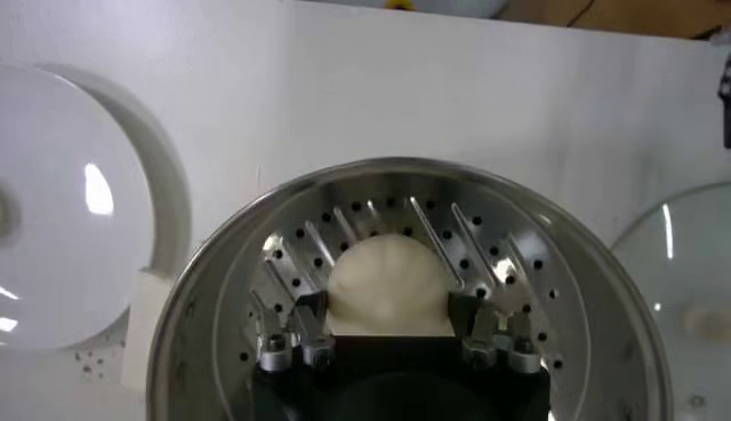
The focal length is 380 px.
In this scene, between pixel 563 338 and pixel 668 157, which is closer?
pixel 563 338

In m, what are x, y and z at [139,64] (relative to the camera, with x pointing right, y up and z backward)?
(-0.253, 0.162, -0.408)

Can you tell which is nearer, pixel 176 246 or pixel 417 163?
pixel 417 163

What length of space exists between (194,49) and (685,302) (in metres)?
0.607

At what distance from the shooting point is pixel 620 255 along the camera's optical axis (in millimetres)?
408

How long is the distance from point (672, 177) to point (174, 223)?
0.552 m

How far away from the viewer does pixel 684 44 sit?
37.7 centimetres

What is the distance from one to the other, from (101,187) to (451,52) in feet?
1.373

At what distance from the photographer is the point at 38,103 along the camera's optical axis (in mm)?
410

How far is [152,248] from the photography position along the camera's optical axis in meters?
0.418

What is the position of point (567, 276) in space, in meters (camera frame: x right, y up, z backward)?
(0.137, -0.044, -0.258)

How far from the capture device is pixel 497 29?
38.5 centimetres

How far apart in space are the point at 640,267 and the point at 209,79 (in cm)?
51.6

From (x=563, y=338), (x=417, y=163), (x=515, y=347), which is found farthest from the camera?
(x=563, y=338)

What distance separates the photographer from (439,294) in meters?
0.223

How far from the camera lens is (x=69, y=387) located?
469 millimetres

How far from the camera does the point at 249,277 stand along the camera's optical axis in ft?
0.911

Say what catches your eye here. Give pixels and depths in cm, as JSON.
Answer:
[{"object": "cream baozi", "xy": [386, 284], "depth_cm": 21.8}]
